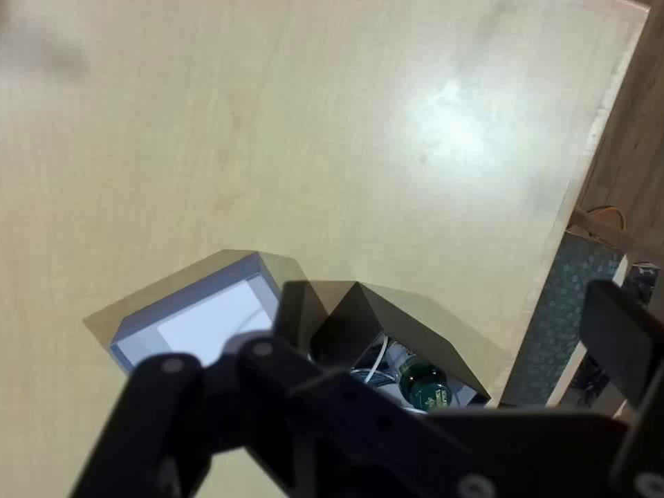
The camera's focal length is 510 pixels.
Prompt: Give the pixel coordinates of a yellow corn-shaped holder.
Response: I can't see the yellow corn-shaped holder here.

Prompt: What is the distance between the camera and the surface at (261, 63)? Use a full sentence.
Response: The picture puts the surface at (261, 63) at a depth of 468 mm.

Prompt: I want to know how far the green-capped bottle is from the camera. Use a full sentence.
Response: Along the camera's viewing axis, the green-capped bottle is 499 mm out.

Prompt: If I'm looking through this camera, how far away is the surface at (605, 60)? Use a full sentence.
Response: The picture puts the surface at (605, 60) at a depth of 521 mm.

